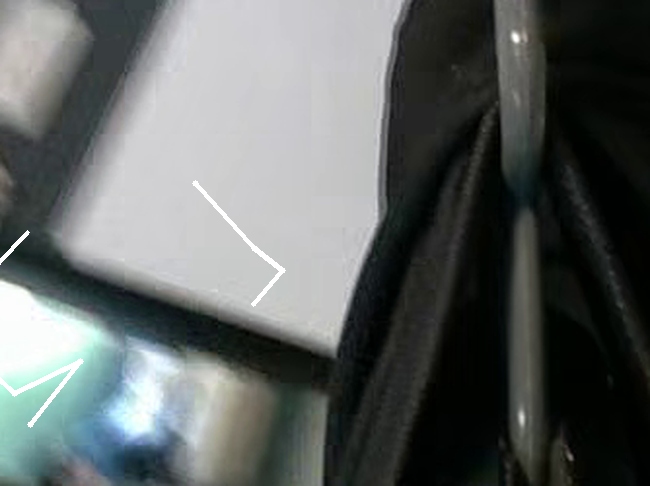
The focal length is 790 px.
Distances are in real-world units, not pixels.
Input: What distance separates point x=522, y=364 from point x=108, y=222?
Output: 846 mm
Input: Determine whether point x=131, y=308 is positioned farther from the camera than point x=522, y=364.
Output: yep
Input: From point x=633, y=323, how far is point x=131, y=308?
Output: 846 mm
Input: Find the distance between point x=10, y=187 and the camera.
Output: 869 mm
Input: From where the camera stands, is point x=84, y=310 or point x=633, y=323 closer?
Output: point x=633, y=323
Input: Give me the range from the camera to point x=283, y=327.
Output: 916 mm
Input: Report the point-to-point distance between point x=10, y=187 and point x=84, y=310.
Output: 148 mm
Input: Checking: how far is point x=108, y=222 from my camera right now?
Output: 882 mm
